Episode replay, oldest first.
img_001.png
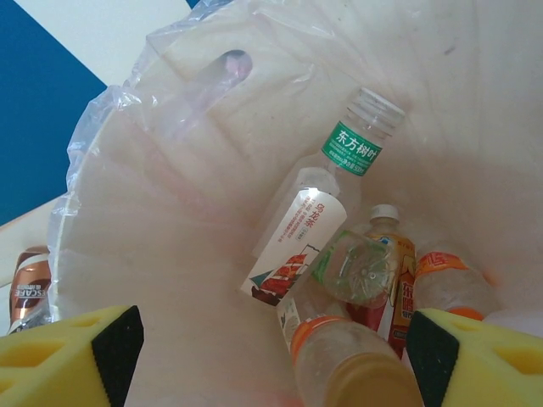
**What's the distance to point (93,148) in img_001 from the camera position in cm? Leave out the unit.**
19.9

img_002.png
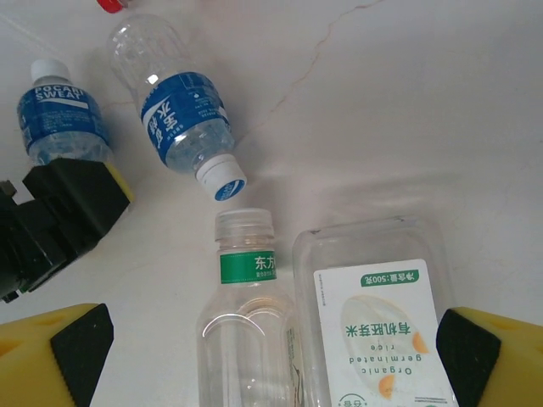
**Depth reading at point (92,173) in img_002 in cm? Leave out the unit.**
22.7

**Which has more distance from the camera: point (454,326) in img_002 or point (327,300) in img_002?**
point (327,300) in img_002

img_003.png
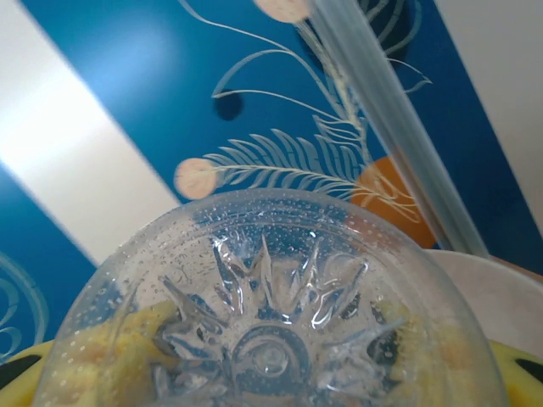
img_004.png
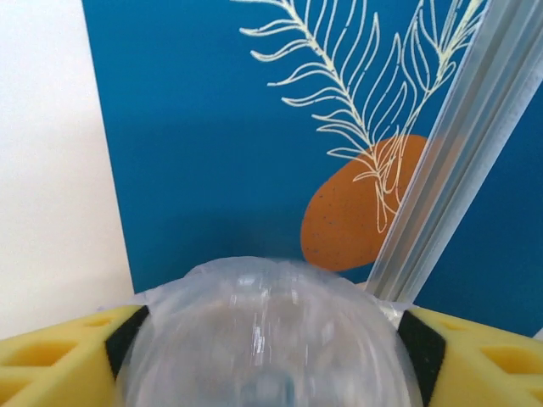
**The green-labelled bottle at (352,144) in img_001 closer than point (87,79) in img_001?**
Yes

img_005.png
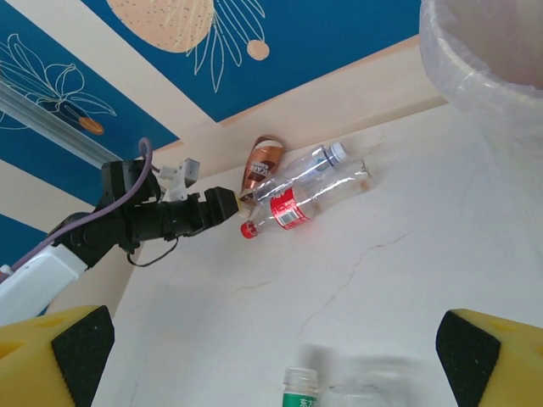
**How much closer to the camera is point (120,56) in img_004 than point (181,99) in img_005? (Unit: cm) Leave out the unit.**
46.6

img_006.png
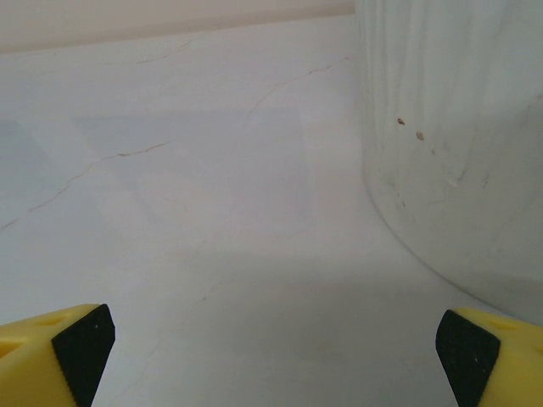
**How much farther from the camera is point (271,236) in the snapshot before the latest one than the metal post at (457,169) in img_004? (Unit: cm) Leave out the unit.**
31.8

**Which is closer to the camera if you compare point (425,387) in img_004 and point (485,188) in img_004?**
point (425,387) in img_004

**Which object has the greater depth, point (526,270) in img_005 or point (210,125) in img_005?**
point (210,125) in img_005

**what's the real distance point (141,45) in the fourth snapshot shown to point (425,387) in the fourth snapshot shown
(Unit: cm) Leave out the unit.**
19.1

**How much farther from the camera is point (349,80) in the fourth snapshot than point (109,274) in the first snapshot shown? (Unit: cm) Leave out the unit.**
3.7

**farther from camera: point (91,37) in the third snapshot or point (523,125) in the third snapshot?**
point (91,37) in the third snapshot

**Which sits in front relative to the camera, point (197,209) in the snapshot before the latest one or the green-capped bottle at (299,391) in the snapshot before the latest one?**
green-capped bottle at (299,391) in the snapshot before the latest one

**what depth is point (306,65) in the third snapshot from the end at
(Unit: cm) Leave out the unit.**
21.0

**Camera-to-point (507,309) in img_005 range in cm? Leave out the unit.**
33.2

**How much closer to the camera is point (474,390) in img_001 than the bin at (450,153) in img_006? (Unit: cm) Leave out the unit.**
3.3

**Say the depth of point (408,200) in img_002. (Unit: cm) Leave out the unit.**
23.0

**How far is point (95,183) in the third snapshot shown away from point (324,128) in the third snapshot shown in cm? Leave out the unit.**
27.8

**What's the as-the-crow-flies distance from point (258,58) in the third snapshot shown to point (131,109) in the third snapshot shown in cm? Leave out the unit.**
15.6

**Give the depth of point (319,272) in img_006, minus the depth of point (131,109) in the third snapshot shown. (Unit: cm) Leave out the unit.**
-19.0

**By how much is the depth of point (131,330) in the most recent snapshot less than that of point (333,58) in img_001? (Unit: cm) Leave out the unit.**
5.4

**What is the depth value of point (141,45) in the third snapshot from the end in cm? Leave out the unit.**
17.4

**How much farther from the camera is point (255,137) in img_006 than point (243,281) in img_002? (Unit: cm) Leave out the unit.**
5.6

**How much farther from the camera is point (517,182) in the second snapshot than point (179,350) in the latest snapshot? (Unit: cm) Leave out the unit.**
4.3

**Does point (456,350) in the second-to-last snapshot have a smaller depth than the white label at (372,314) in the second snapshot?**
Yes

